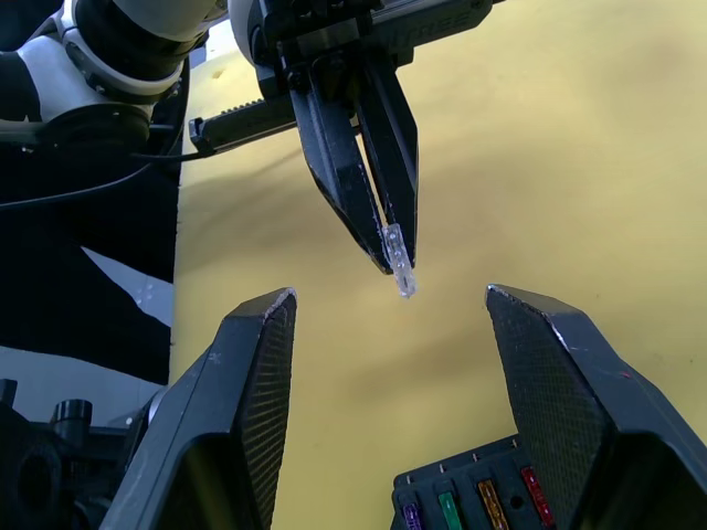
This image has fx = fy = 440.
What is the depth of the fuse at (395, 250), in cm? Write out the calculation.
Physical span: about 2.0 cm
Endpoints: (388, 225), (410, 296)
Apparent span = sqrt((410 - 388)^2 + (296 - 225)^2) = 74 px
Depth = focal length * physical span / apparent span = 440 * 2.0 / 74 = 11.9 cm
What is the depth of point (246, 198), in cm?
34.4
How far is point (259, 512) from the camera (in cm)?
6.6
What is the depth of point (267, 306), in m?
0.080
